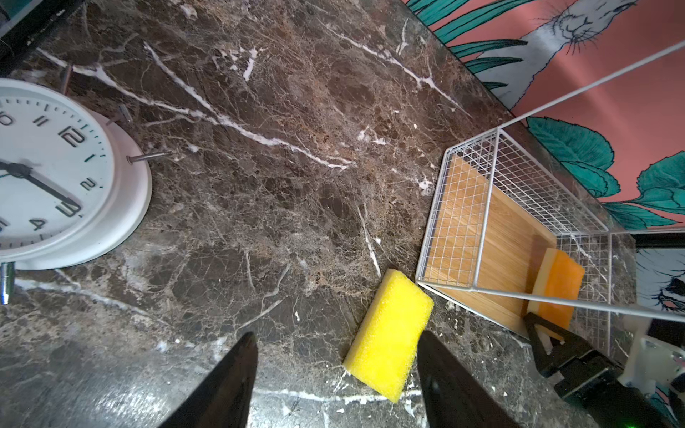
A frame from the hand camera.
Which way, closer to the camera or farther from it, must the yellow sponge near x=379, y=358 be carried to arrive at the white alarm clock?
closer

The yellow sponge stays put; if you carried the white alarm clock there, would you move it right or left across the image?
right

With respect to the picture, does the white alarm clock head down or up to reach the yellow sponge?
down

